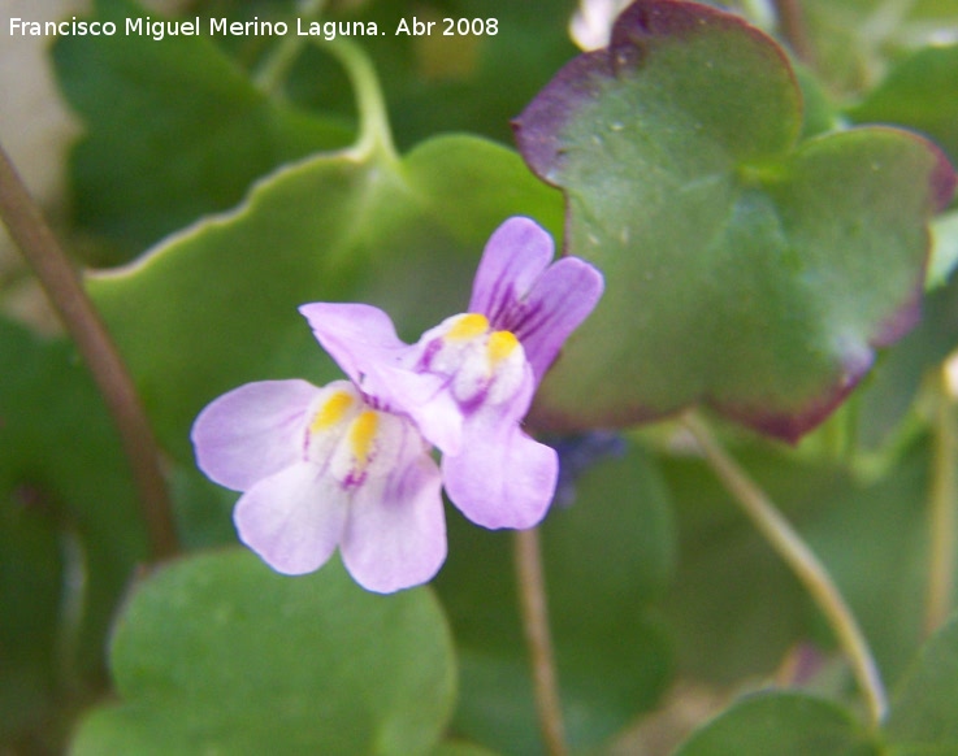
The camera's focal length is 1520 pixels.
gripper opening for the purple flower seen at (477, 369):
1 centimeter.
the flower petal seen at (385, 366) z-depth:
5 centimeters.
camera-to-pair of lilac flowers distance:
6 centimeters.
